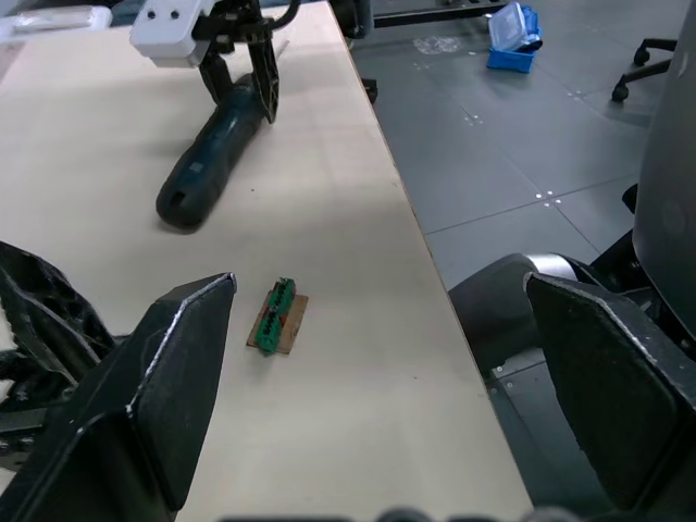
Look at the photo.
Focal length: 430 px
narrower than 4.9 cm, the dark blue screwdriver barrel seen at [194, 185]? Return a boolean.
True
